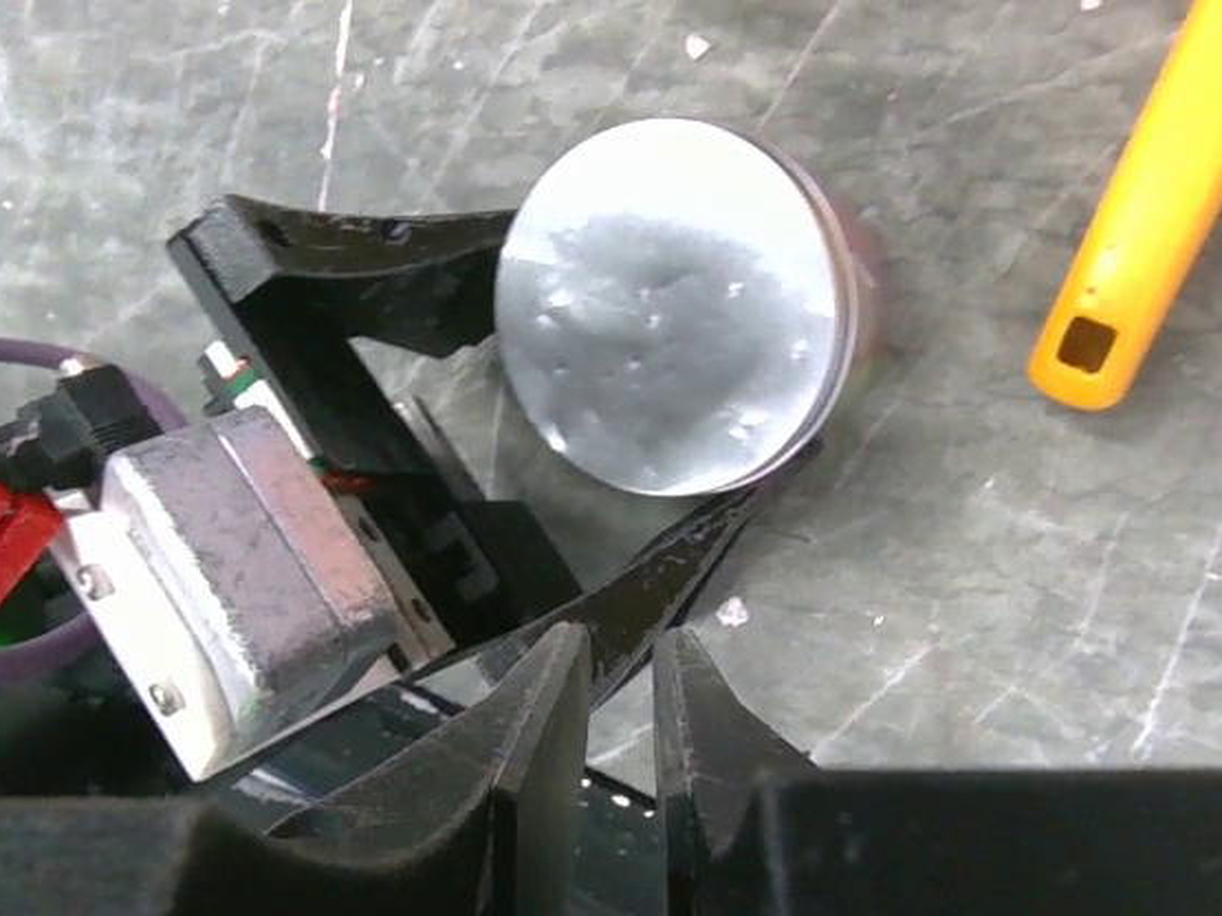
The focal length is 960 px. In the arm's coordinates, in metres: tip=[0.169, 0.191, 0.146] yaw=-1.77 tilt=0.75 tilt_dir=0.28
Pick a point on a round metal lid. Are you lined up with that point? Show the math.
Round metal lid: at (670, 291)
Spot straight below the gripper: (831, 492)
Offset right in the image ≈ -0.021 m
Offset up in the image ≈ 0.055 m
Image right, in the arm's axes = (cos(yaw), sin(yaw)) = (cos(-1.77), sin(-1.77)) = (-0.198, -0.980)
Image up, in the arm's axes = (-sin(yaw), cos(yaw)) = (0.980, -0.198)
Move = offset right * image right + offset up * image up = -0.021 * (-0.198, -0.980) + 0.055 * (0.980, -0.198) = (0.058, 0.010) m
Goal = tip + move = (0.169, 0.191) + (0.058, 0.010) = (0.227, 0.201) m
Length of the move = sqrt(0.058^2 + 0.010^2) = 0.059 m
Lined up (within 0.02 m)? 0.059 >= 0.02, so no
